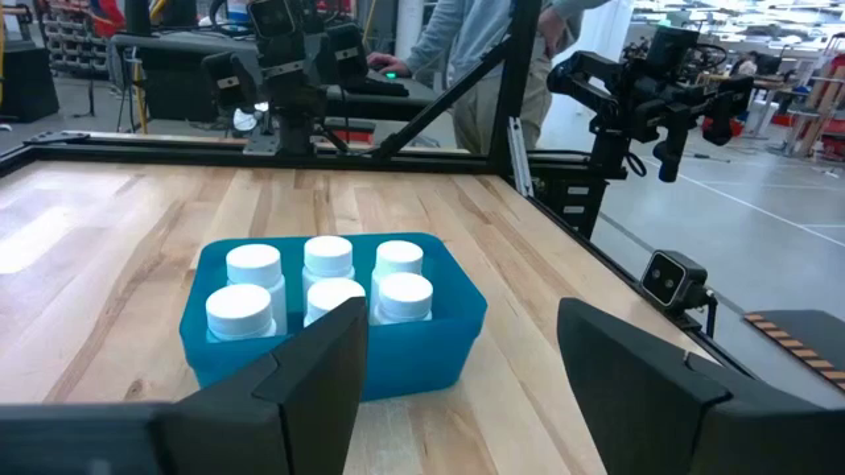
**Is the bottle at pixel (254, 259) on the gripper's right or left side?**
left

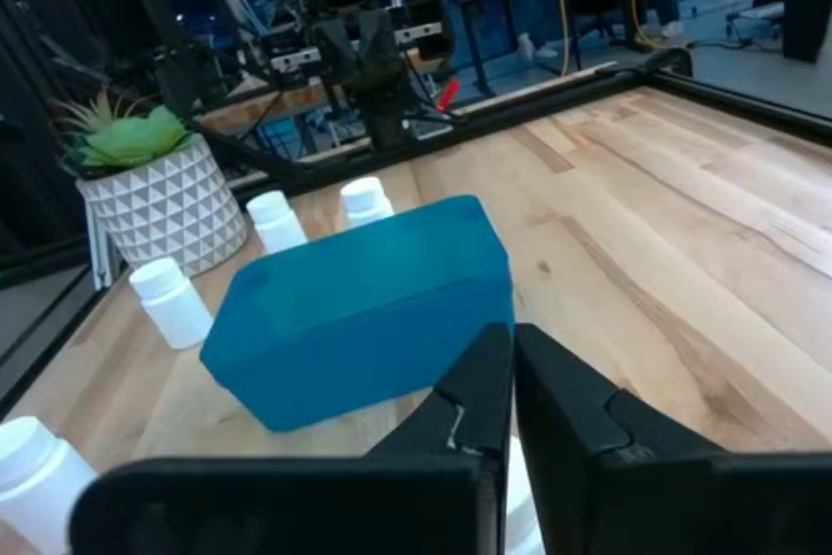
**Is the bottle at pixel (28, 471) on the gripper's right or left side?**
left

